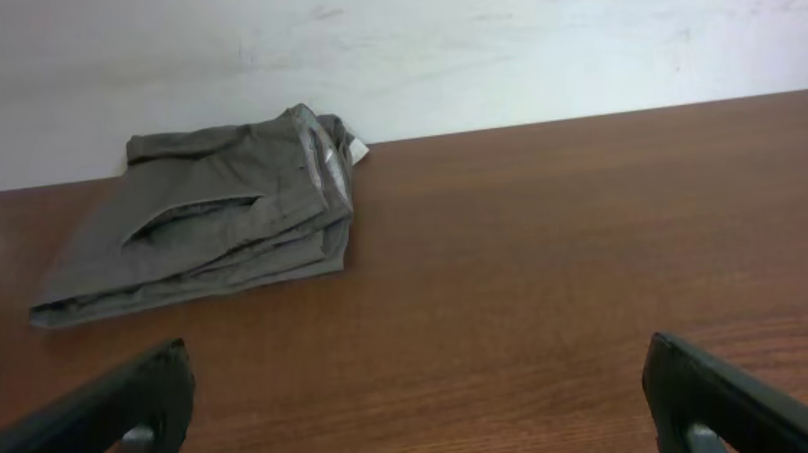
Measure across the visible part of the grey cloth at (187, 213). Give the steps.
True span: about 24.9 cm
Edge pixels: (74, 236), (349, 181)
Apparent span = sqrt((349 - 74)^2 + (236 - 181)^2) = 280 px
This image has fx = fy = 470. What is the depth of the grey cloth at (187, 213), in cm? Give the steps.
Depth = focal length * true span / apparent span = 470 * 24.9 / 280 = 41.8 cm
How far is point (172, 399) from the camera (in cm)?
8.8
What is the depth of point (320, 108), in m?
0.603
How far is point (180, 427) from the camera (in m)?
0.091
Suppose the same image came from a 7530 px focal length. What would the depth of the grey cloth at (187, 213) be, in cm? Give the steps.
Depth = focal length * true span / apparent span = 7530 * 24.9 / 280 = 669.6 cm
